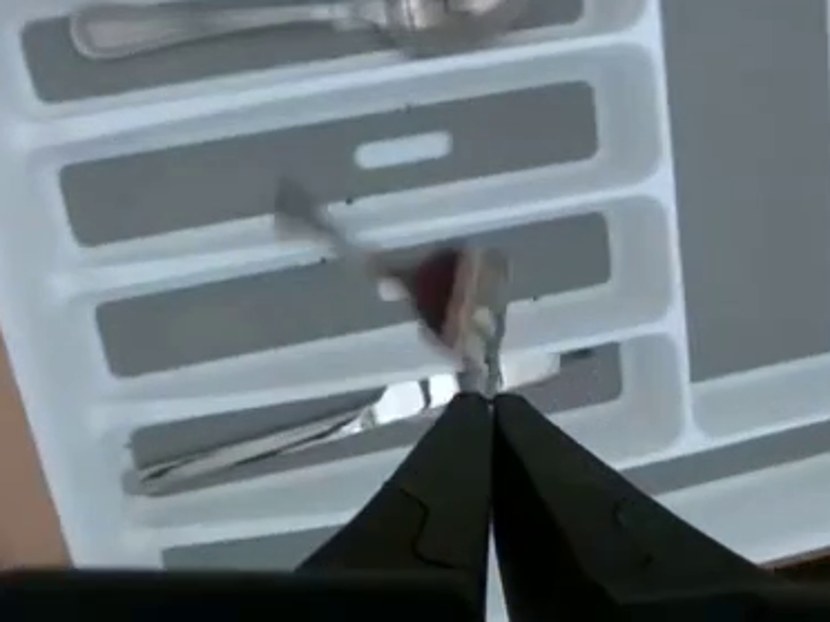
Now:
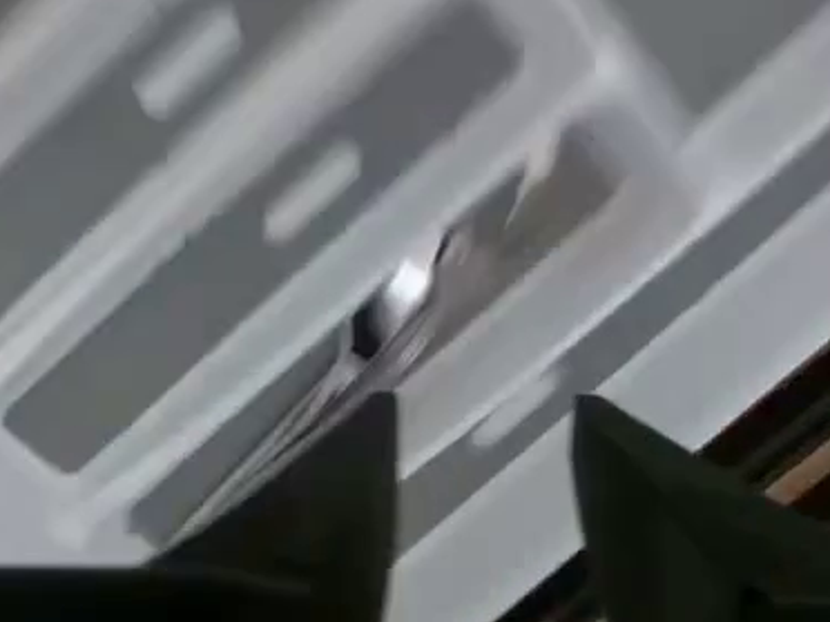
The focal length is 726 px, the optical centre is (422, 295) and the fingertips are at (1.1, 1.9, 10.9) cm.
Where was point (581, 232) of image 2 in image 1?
[589, 408]
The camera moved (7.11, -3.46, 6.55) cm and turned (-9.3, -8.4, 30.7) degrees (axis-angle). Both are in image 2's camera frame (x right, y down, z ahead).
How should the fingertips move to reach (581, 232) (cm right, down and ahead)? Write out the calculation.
In image 1: (589, 408)
Lens distortion: small
Without the rotation = (589, 408) rotated by (9.3, 8.4, -30.7) degrees = (706, 163)
Shift in x = 706 - 581 = 125 px
Pixels from centre = 706 - 422 = 284 px
Depth = (focal length * move right - pixels from centre * move ahead) / shift = (726 * 7.11 - 284 * 6.55) / 125 = (5161.86 - 1860.2) / 125 = 3301.66 / 125 = 26.4 cm
Right of the camera = (x - centre x) * depth / focal length = (581 - 422) * 26.4 / 726 = 5.8 cm
Down from the camera = (y - centre y) * depth / focal length = (232 - 295) * 26.4 / 726 = -2.3 cm
From the fingertips = (right, down, depth) - fingertips = (5.8, -2.3, 26.4) - (1.1, 1.9, 10.9) = (4.7, -4.2, 15.5) cm
Is that point where the fingertips would close? no
